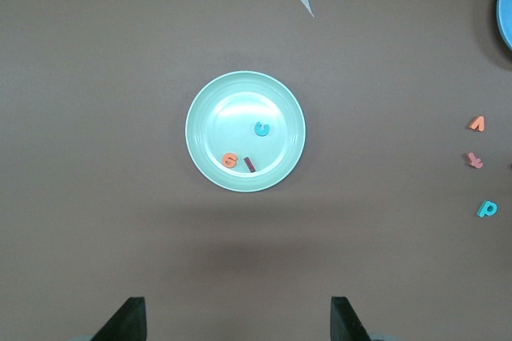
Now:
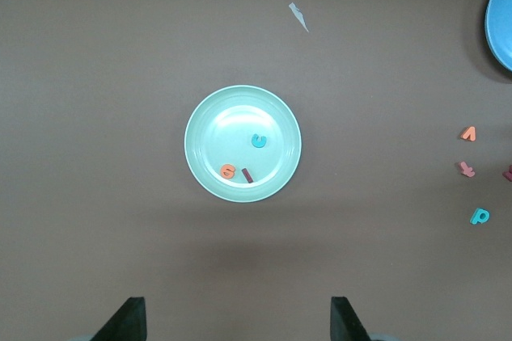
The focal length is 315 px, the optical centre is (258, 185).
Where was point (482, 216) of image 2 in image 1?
[489, 208]
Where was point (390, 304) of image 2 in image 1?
[394, 298]
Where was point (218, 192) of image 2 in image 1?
[220, 181]
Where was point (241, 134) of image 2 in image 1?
[244, 122]
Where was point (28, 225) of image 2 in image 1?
[24, 214]
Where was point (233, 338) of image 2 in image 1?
[233, 331]
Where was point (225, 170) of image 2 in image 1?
[227, 159]
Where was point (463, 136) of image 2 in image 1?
[471, 126]
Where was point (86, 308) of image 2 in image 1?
[83, 299]
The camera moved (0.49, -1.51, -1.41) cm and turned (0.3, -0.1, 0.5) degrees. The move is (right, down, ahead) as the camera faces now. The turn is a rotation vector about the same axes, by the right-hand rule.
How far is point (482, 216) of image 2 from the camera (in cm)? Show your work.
In image 1: (489, 208)
Lens distortion: small
Without the rotation = (489, 208) rotated by (-0.3, 0.1, -0.5) degrees = (490, 208)
Disparity in x = 490 - 482 = 8 px, too small to triangulate
Depth ≈ 57.2 cm
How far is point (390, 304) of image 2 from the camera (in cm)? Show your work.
In image 1: (394, 298)
Lens distortion: small
Without the rotation = (394, 298) rotated by (-0.3, 0.1, -0.5) degrees = (396, 299)
Disparity in x = 396 - 390 = 6 px, too small to triangulate
Depth ≈ 59.7 cm
